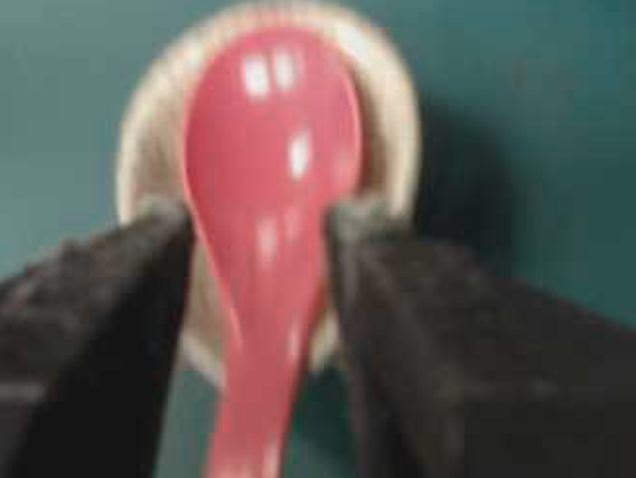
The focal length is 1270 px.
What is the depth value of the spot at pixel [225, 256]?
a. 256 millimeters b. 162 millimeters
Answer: a
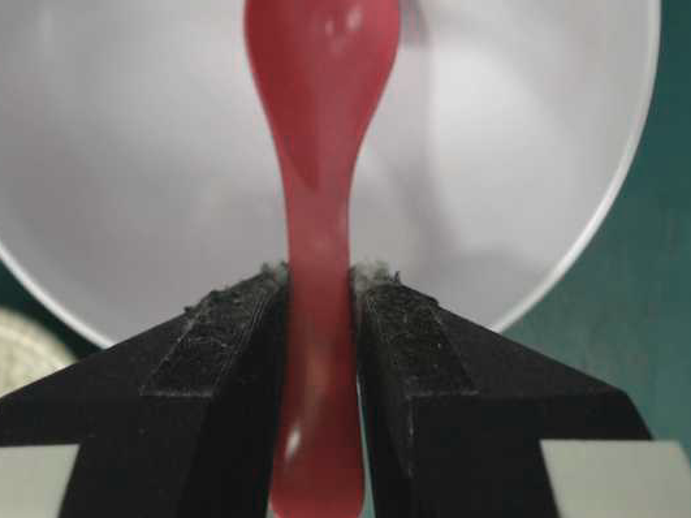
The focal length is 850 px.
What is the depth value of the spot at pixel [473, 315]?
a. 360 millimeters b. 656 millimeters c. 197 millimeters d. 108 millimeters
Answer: c
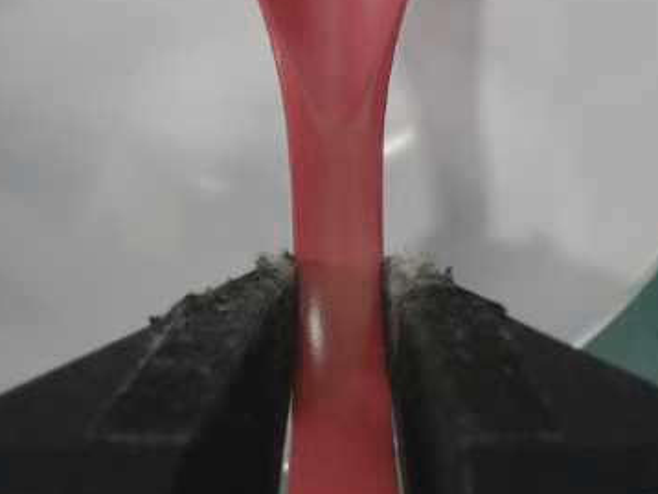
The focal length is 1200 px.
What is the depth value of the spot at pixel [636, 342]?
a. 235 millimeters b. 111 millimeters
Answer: a
